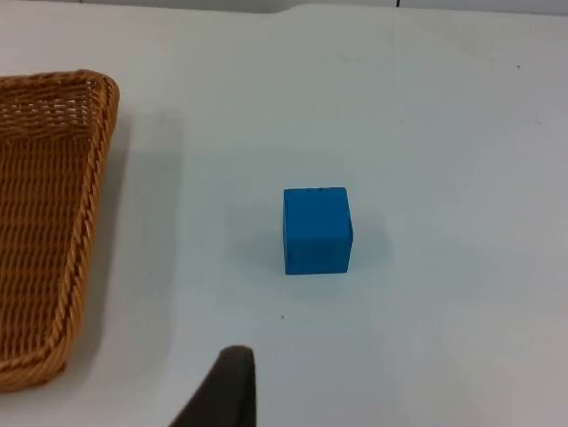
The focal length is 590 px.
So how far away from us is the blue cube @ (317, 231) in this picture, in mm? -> 432 mm from the camera.
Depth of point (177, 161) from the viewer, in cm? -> I'd estimate 55 cm.
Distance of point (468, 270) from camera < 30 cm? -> No.
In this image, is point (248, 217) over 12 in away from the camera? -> Yes.
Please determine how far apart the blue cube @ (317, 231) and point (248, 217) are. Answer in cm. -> ~9 cm
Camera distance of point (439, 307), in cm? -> 45 cm or so.
